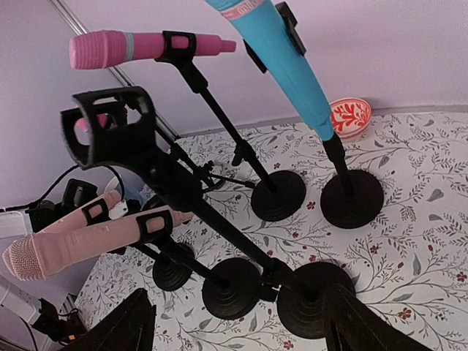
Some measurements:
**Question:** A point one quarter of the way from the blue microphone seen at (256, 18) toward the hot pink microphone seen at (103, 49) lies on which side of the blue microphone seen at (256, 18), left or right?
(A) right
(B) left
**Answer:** B

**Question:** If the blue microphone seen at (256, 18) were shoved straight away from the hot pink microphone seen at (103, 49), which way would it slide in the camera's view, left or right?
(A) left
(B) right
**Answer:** B

